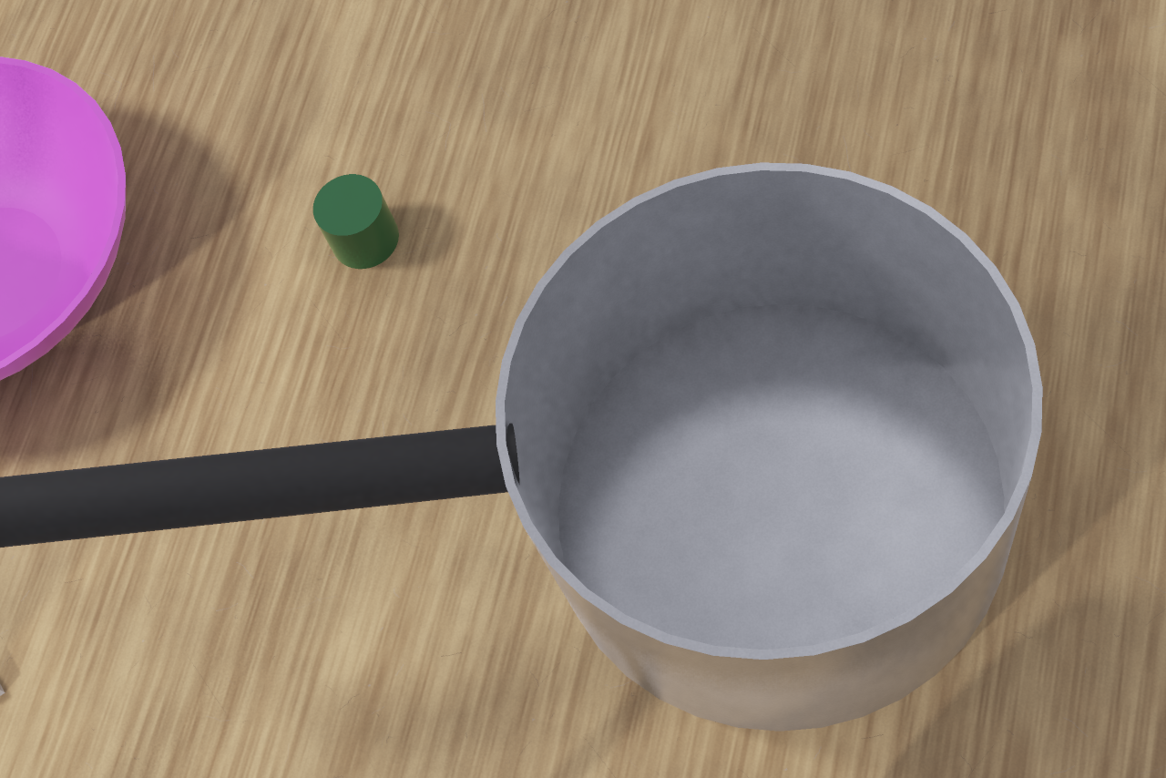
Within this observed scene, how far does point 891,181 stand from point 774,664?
0.239m

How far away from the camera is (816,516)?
0.625m

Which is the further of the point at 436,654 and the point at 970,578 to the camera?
the point at 436,654

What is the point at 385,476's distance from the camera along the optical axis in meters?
0.551

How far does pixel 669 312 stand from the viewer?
0.652 m

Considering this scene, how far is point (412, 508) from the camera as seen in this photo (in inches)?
25.75

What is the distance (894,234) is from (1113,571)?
0.457 feet

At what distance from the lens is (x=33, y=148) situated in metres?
0.732

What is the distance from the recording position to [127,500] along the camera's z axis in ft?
1.782

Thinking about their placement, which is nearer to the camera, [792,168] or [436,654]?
[792,168]

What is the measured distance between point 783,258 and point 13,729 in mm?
328

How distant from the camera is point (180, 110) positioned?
749 mm

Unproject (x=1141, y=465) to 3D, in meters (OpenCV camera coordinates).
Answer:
(0.197, 0.027, 0.619)

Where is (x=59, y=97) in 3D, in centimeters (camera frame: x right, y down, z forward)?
(-21.2, -11.8, 71.1)

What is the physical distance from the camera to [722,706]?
0.577 m

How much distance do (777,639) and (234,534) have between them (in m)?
0.208

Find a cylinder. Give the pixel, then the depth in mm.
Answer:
(356, 221), 680 mm
